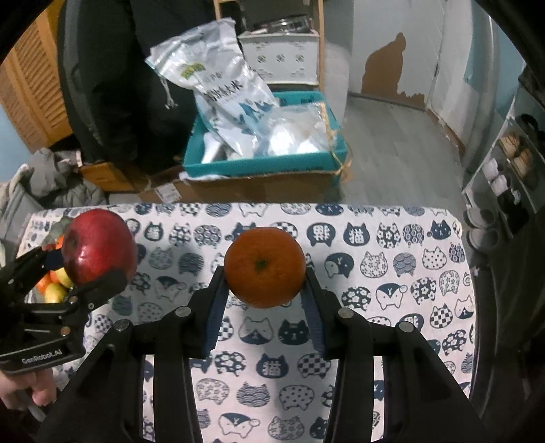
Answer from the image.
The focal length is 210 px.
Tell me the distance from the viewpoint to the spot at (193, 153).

About 46.5 cm.

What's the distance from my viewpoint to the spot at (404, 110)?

About 113.8 cm.

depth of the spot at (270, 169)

About 42.6 cm.

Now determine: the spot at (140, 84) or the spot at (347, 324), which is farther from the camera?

The spot at (140, 84).

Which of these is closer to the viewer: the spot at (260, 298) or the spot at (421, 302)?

The spot at (260, 298).

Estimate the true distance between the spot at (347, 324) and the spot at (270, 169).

About 38.7 cm.

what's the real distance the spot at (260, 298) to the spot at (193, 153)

About 44.8 cm.

